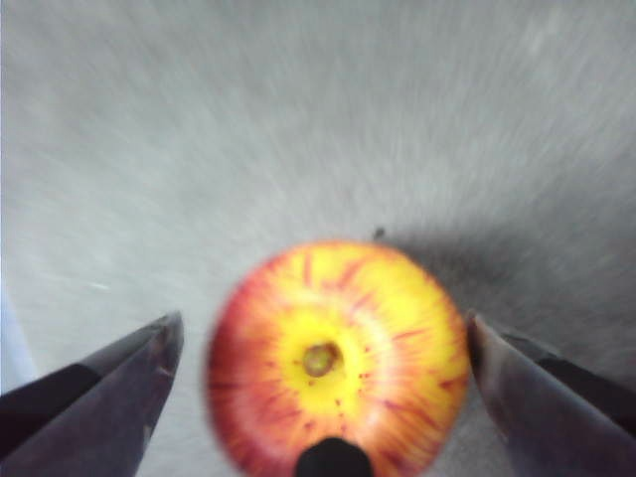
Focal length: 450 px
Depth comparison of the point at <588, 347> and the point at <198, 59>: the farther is the point at <198, 59>.
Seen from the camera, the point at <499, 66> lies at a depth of 7.0 inches.
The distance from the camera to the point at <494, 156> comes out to 6.8 inches.
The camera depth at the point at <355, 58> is 7.4 inches.
